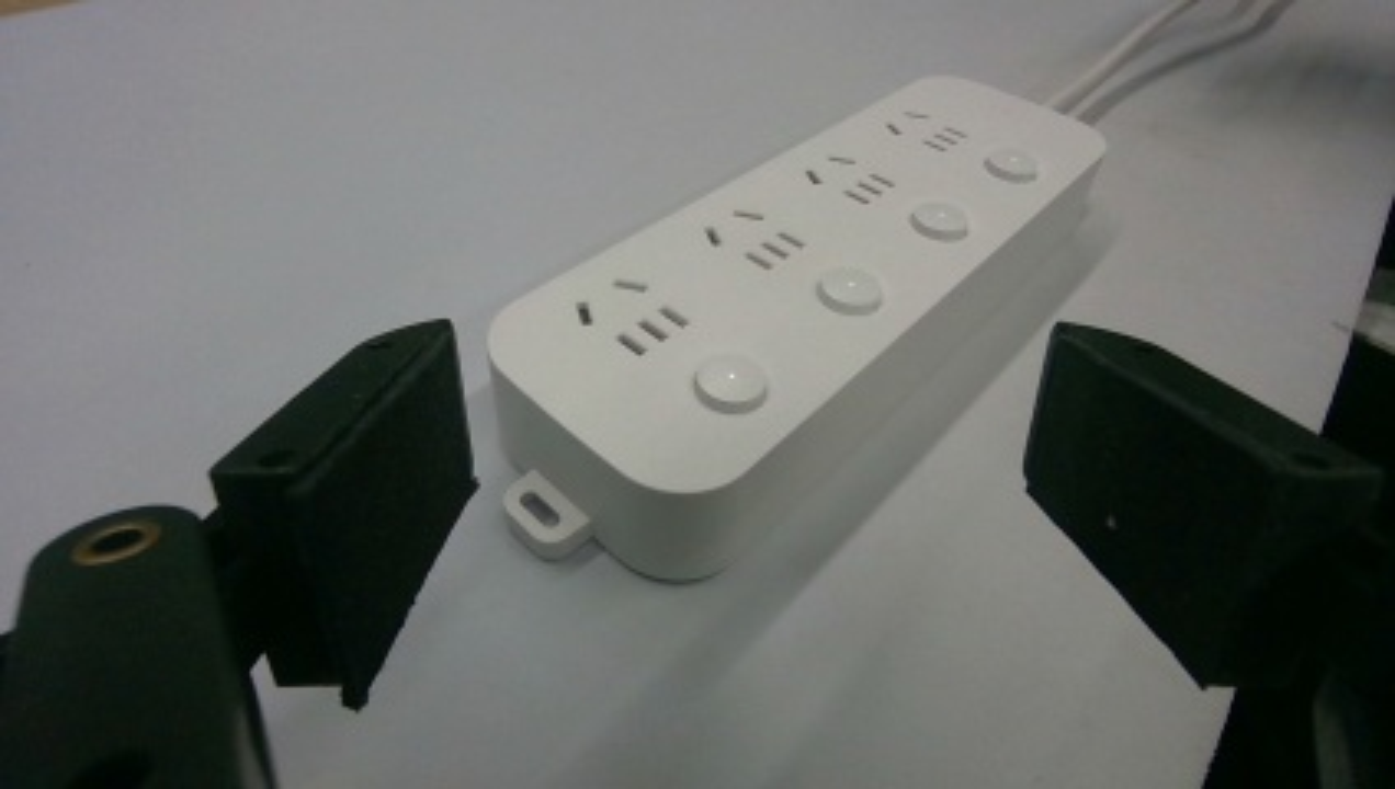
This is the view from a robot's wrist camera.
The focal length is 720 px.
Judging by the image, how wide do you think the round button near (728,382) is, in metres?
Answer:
0.014 metres
